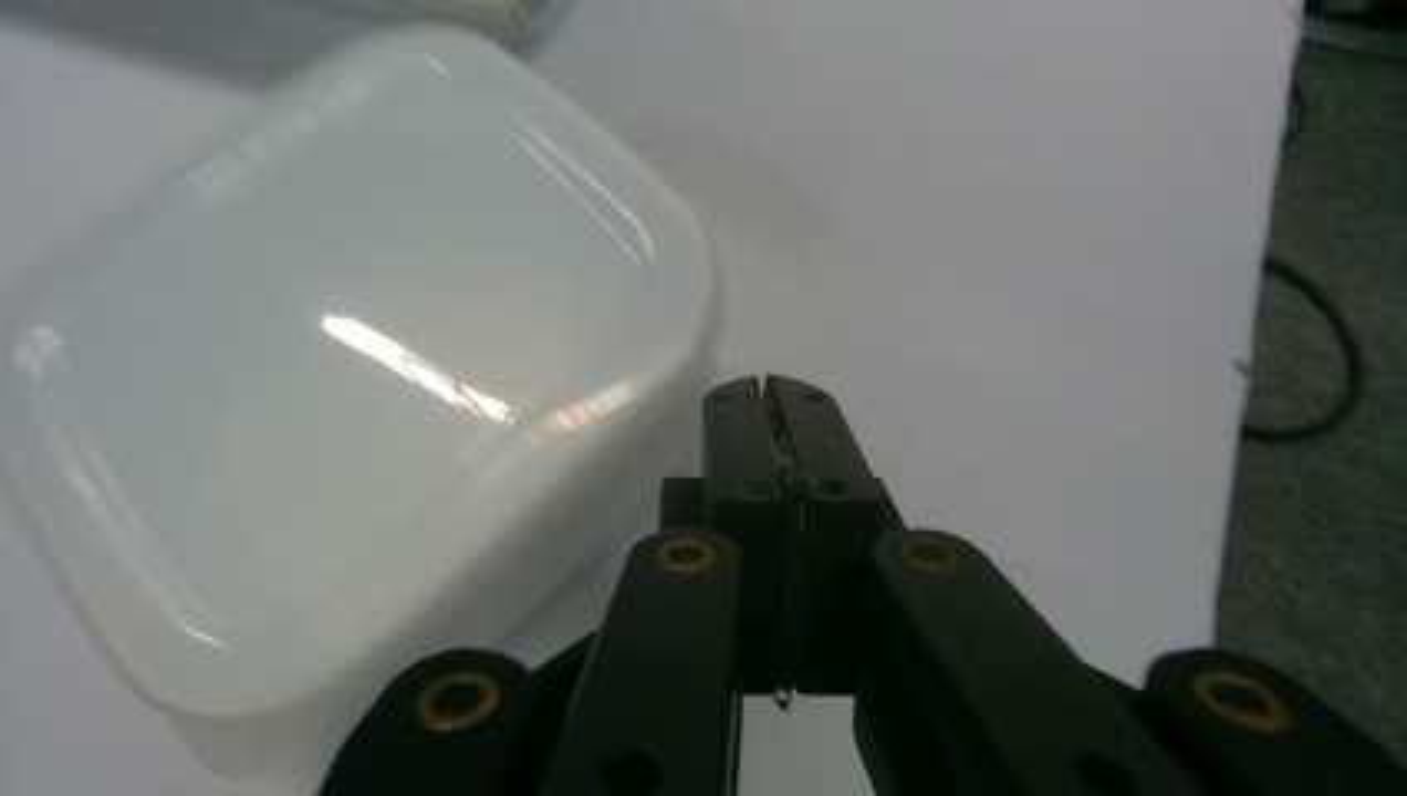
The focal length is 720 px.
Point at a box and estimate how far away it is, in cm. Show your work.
Pixel: (333, 499)
Edges: (82, 600), (645, 168)
Apparent size = sqrt((645 - 82)^2 + (600 - 168)^2) = 710 px
Real size: about 18.6 cm
Distance from the camera = focal length * real size / apparent size = 720 * 18.6 / 710 = 18.9 cm
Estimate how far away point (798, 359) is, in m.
0.195
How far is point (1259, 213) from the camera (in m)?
0.203
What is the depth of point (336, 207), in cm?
21.7
